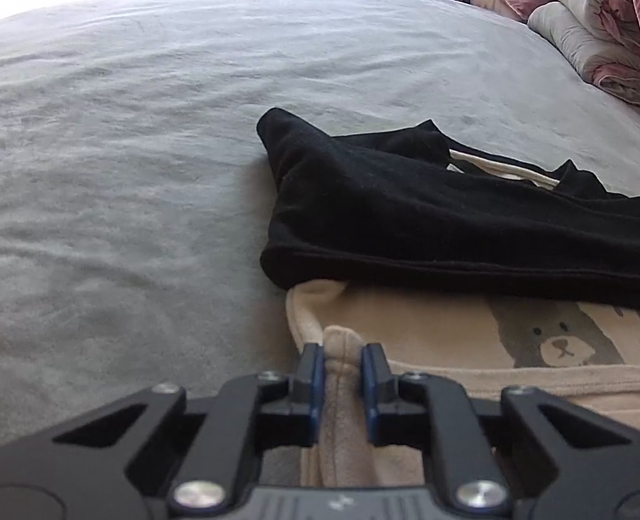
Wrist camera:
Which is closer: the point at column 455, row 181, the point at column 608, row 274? the point at column 608, row 274
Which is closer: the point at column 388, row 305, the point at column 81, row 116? the point at column 388, row 305
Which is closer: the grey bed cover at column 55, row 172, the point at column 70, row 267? the point at column 70, row 267
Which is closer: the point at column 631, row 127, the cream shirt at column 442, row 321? the cream shirt at column 442, row 321
